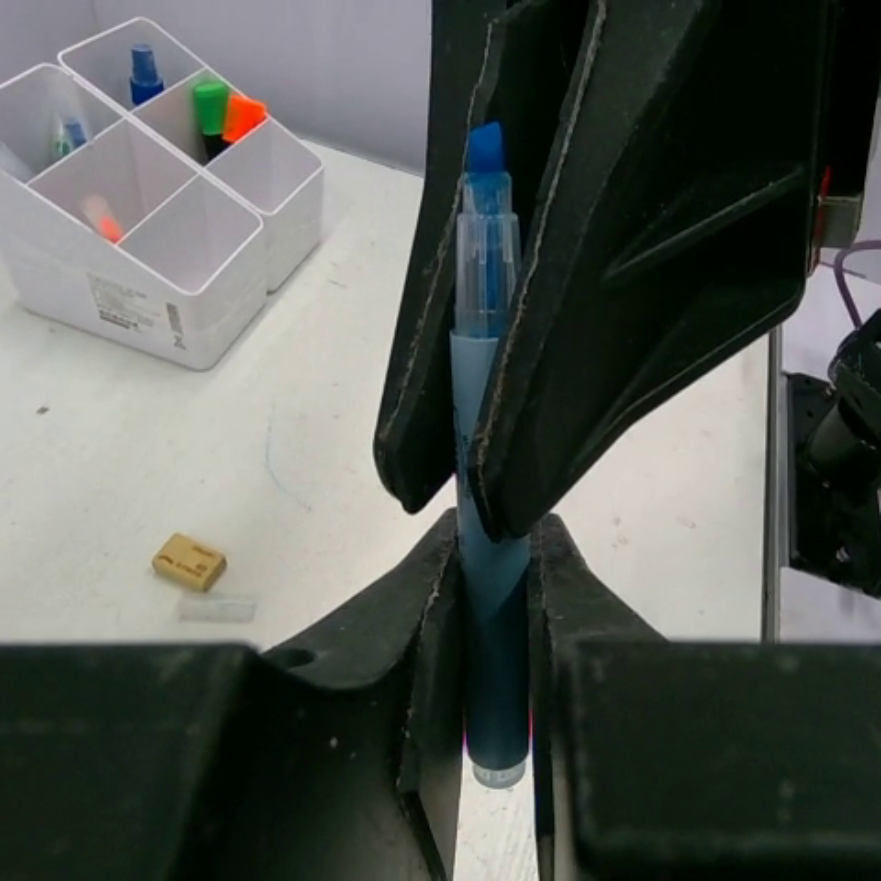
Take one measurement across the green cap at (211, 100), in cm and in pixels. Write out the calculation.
Actual size: about 3.7 cm
Opposite edges: (211, 81), (211, 134)
Size in the image = 134 - 81 = 53 px
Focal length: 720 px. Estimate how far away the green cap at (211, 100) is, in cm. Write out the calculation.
Distance from the camera = focal length * actual size / size in the image = 720 * 3.7 / 53 = 50.3 cm
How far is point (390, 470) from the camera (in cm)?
10.0
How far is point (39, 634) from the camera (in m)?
0.369
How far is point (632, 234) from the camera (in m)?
0.103
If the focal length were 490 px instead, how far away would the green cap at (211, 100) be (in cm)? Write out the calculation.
Distance from the camera = focal length * actual size / size in the image = 490 * 3.7 / 53 = 34.2 cm
